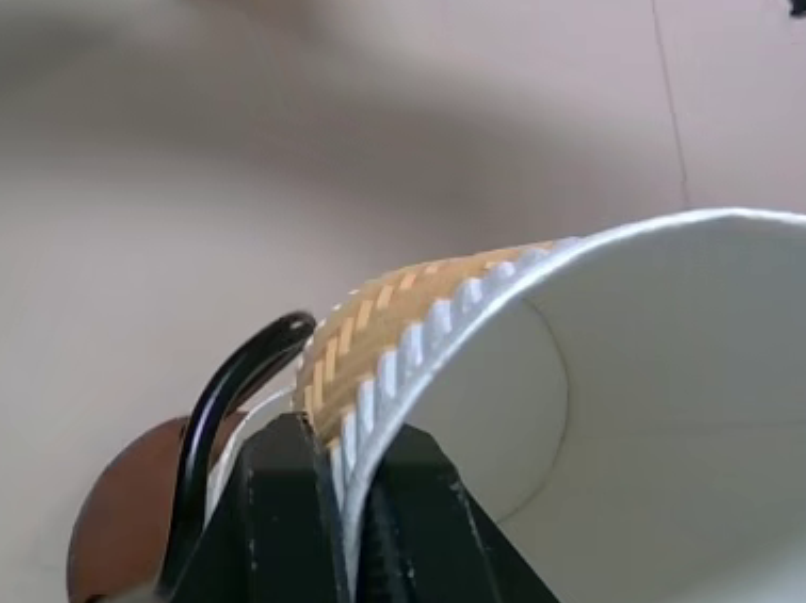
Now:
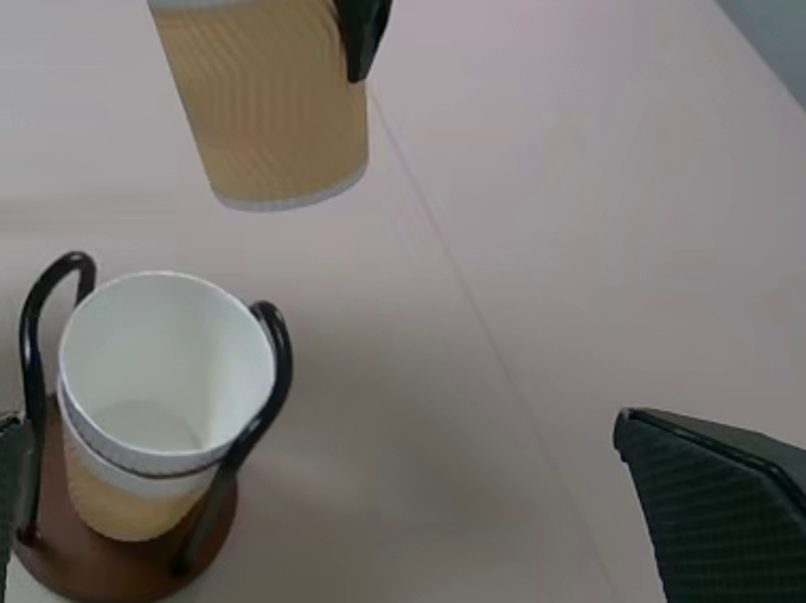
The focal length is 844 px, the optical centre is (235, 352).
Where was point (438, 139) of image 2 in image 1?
[718, 197]
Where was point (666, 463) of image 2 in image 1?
on the gripper
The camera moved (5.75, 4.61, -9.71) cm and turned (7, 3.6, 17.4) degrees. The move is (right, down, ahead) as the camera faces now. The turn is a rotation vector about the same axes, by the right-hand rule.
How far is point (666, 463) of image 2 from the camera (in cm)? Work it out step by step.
In image 1: it moves with the camera, so can't triangulate
Depth by eye ≈ 9.2 cm
